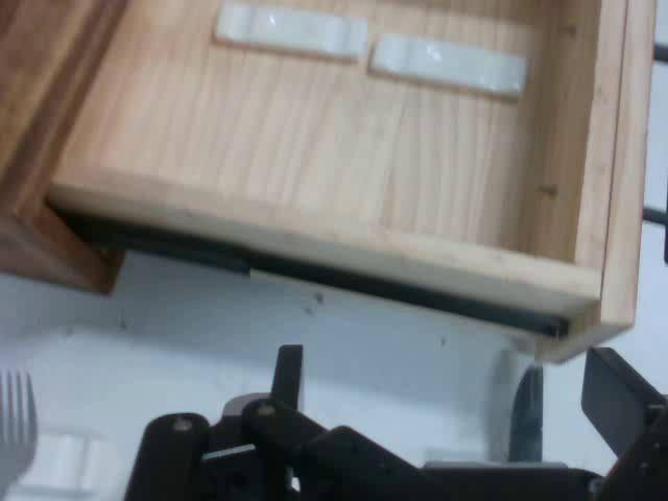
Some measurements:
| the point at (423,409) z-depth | 39 centimeters. |
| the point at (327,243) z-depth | 32 centimeters. |
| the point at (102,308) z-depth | 41 centimeters. |
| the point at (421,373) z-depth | 40 centimeters. |
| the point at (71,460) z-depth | 38 centimeters. |
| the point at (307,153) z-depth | 45 centimeters. |
